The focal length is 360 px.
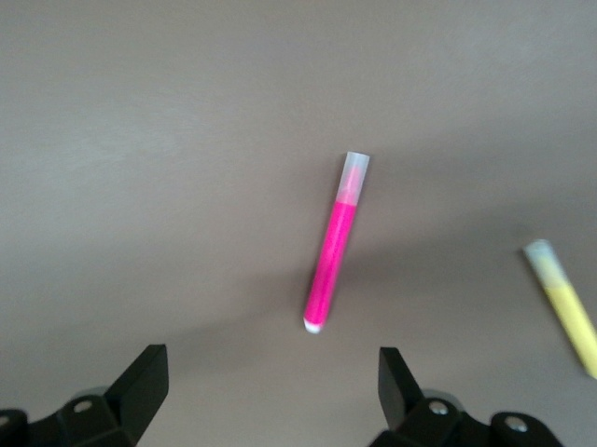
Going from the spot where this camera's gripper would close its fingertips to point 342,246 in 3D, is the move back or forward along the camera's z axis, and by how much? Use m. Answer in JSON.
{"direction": "forward", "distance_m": 0.098}

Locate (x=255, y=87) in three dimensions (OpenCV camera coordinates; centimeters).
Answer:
(-3.1, -9.5, 24.7)

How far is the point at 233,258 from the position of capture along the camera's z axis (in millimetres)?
270

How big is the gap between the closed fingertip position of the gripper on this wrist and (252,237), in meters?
0.118

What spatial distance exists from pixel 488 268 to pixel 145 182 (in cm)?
26.3

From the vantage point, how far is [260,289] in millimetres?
275

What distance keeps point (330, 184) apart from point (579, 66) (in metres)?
0.191

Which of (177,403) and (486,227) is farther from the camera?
(177,403)

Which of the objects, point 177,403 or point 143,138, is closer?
point 143,138

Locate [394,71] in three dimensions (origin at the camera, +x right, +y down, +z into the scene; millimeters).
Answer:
(64, -106, 247)

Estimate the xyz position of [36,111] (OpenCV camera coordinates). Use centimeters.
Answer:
(-18.3, -7.9, 24.7)

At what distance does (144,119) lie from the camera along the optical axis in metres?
0.250

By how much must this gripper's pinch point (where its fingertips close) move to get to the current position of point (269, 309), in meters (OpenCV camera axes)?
(-0.014, 0.006, 0.114)

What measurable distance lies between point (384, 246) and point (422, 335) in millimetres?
80

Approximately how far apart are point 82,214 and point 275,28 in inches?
7.49

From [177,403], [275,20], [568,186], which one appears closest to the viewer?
[275,20]

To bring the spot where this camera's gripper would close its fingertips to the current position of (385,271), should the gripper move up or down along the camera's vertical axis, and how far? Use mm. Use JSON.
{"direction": "up", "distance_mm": 24}

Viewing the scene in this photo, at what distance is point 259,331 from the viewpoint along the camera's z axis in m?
0.281

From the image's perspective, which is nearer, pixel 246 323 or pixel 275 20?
pixel 275 20

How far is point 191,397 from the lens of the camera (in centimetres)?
29.1

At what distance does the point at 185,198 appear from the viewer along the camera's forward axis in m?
0.261

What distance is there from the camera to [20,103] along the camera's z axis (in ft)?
0.807

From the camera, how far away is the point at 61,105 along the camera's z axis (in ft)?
0.810

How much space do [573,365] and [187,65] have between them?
377 mm

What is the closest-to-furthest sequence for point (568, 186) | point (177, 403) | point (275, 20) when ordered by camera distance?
point (275, 20) → point (568, 186) → point (177, 403)

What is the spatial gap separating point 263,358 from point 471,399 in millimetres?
176

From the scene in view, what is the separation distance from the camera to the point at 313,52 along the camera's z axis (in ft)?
0.800
